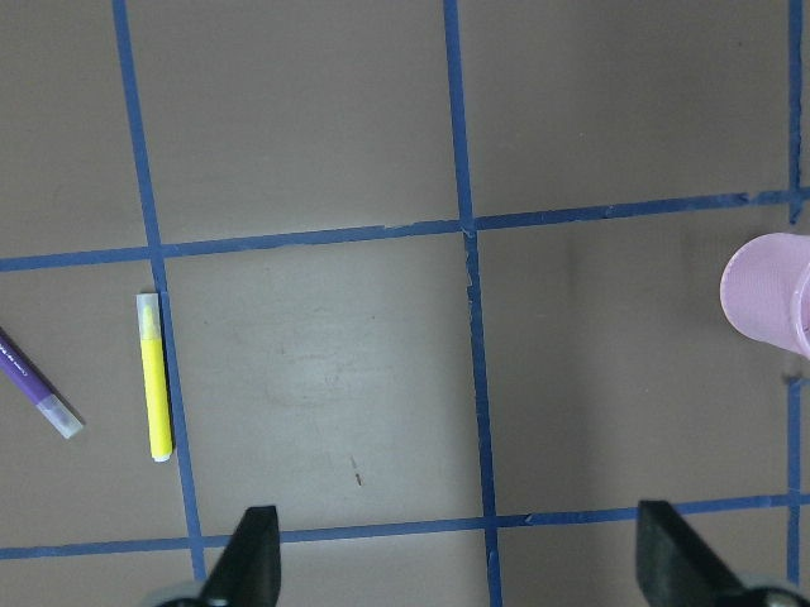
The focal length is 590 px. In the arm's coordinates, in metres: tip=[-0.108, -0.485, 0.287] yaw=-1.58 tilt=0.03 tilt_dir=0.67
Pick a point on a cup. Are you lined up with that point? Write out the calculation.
Cup: at (771, 295)
Going straight down, the gripper lands at: (434, 345)
Offset right in the image ≈ 0.216 m
Offset up in the image ≈ 0.041 m
Image right, in the arm's axes = (cos(yaw), sin(yaw)) = (cos(-1.58), sin(-1.58)) = (-0.009, -1.000)
Image up, in the arm's axes = (-sin(yaw), cos(yaw)) = (1.000, -0.009)
Move = offset right * image right + offset up * image up = 0.216 * (-0.009, -1.000) + 0.041 * (1.000, -0.009) = (0.039, -0.216) m
Goal = tip + move = (-0.108, -0.485) + (0.039, -0.216) = (-0.069, -0.701) m
Distance to move = sqrt(0.039^2 + (-0.216)^2) = 0.219 m
Lined up (within 0.02 m)? 0.219 >= 0.02, so no
